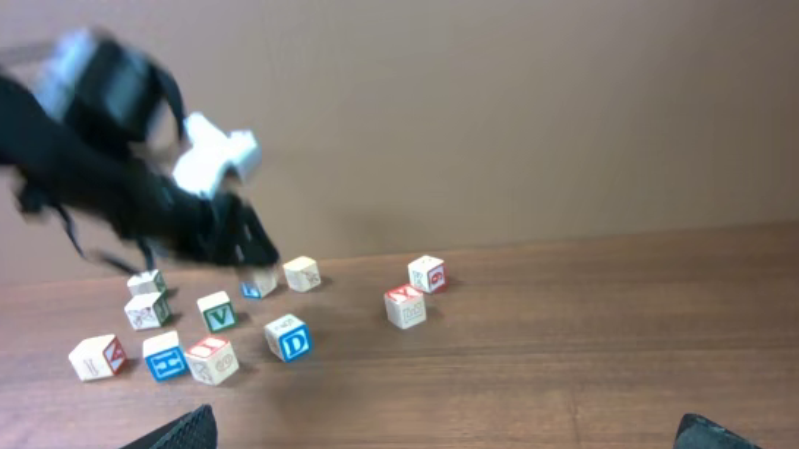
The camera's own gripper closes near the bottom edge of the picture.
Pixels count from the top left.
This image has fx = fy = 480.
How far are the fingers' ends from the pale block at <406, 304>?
Around 37.1 centimetres to the pale block at <406, 304>.
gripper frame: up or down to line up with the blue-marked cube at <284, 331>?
Move the gripper down.
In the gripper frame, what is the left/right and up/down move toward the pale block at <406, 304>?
Go 4.0 centimetres to the left and 16.0 centimetres down.
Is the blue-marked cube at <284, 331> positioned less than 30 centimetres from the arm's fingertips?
nope
